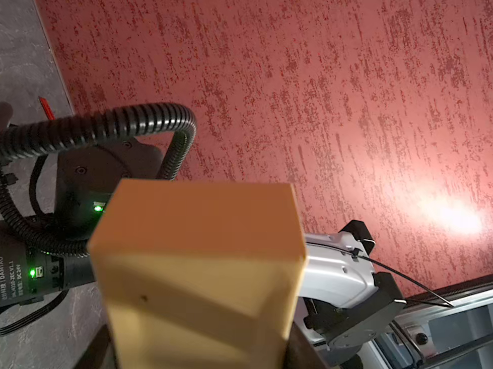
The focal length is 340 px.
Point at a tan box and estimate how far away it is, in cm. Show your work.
Position in the image: (197, 251)
Endpoints: (106, 310), (292, 316)
Size in pixels = √((292 − 106)² + (316 − 310)²) = 186 px
Actual size ≈ 4.3 cm
Depth = focal length × actual size ÷ size in pixels = 340 × 4.3 ÷ 186 = 7.9 cm
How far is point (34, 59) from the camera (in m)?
0.611
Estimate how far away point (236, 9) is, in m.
0.746
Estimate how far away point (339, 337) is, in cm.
35.7
